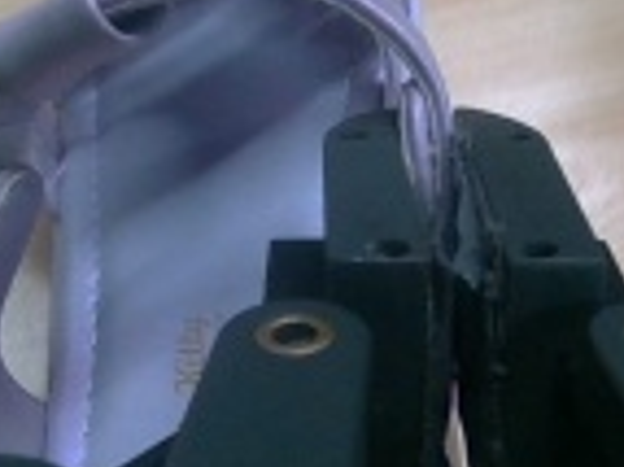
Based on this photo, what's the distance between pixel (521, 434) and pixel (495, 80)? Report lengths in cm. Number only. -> 16
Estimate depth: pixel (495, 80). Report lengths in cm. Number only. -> 23
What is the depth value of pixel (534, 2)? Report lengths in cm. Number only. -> 25
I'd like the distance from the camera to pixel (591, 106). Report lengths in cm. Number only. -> 23
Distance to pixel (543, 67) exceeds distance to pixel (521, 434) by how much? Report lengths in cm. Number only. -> 15
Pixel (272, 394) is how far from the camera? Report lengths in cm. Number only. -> 7
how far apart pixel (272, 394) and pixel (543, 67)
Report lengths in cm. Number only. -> 19
